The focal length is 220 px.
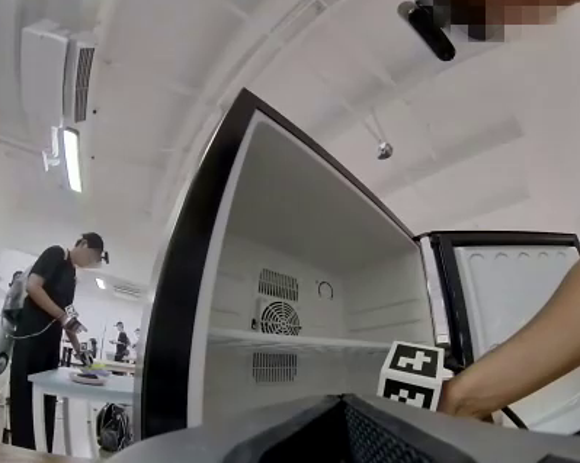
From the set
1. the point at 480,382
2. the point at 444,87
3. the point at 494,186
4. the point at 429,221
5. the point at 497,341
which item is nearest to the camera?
the point at 480,382

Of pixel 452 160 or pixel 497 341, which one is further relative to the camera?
pixel 452 160

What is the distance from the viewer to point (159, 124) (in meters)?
2.802

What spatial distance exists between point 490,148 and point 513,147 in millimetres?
389

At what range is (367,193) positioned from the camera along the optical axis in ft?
1.045

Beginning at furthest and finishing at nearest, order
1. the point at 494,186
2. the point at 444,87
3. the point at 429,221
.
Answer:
1. the point at 429,221
2. the point at 494,186
3. the point at 444,87

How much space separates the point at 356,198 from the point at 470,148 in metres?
3.467

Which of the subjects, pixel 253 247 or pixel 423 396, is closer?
pixel 423 396

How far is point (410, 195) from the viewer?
11.048ft

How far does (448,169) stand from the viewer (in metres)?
2.832

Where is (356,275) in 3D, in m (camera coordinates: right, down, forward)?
(0.153, 0.099, 0.484)

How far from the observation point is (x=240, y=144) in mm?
188

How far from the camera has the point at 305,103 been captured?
2.594 metres

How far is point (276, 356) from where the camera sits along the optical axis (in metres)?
0.335

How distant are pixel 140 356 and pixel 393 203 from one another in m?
4.017

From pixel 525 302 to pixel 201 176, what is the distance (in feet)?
1.790

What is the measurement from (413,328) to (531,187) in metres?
4.484

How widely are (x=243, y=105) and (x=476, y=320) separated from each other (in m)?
0.462

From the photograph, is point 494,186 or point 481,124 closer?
point 481,124

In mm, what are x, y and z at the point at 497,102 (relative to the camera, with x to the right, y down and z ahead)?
(2404, -1814, 1889)

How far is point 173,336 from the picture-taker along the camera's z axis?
10.0 centimetres

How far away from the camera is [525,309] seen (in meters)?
0.252

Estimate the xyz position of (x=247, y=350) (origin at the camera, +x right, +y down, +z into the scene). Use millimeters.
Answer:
(-73, 181, 313)
